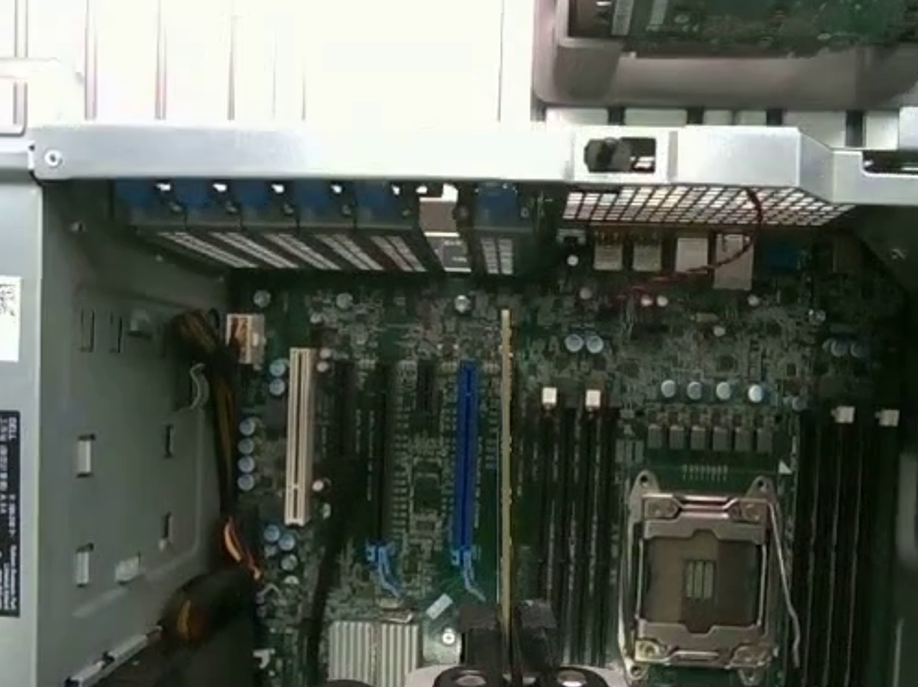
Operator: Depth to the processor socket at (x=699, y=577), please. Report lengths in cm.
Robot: 35.2 cm
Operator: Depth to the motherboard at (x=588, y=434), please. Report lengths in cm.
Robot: 35.4 cm
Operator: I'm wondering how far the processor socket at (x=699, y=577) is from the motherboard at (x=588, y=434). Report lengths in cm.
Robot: 8.7 cm
